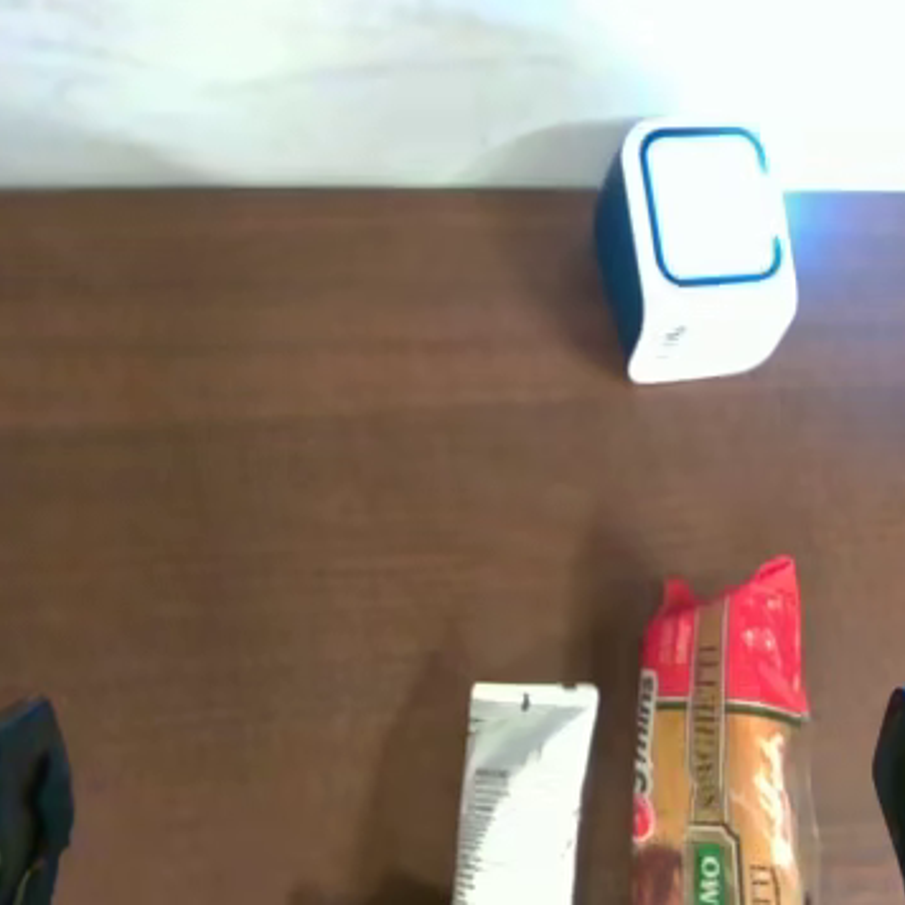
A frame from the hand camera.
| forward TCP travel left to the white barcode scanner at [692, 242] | 37.6 cm. |
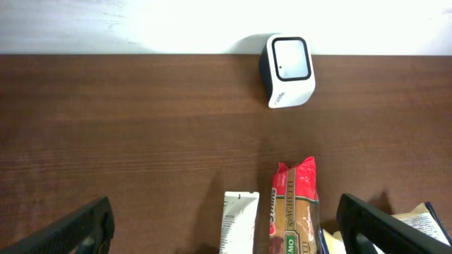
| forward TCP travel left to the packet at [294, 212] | 18.5 cm. |
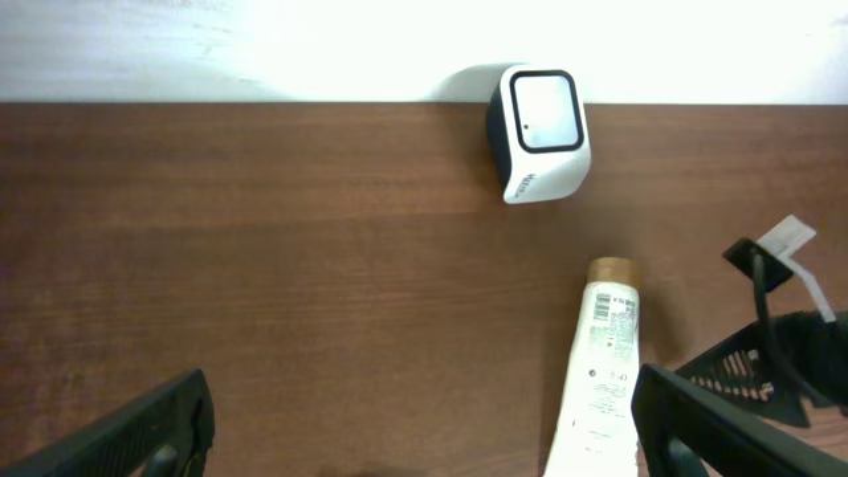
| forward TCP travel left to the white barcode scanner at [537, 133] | 37.4 cm. |
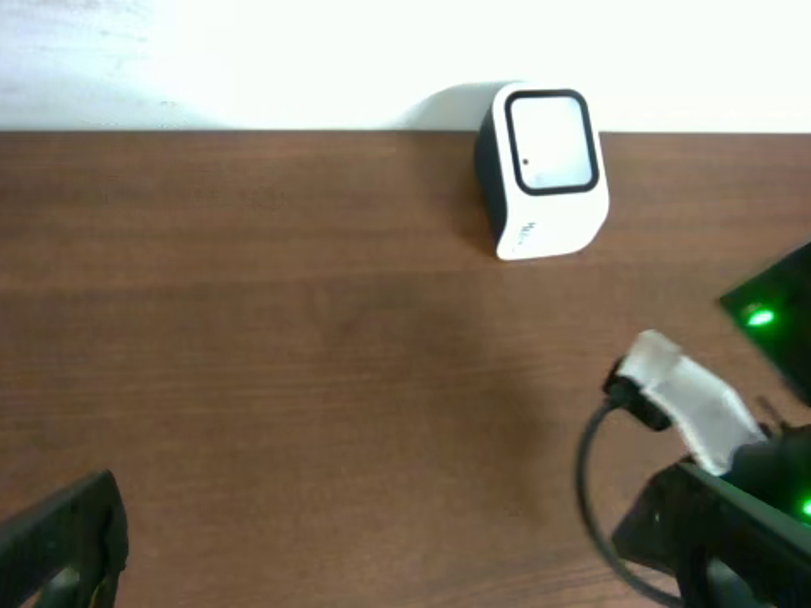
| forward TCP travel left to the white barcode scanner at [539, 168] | 37.5 cm. |
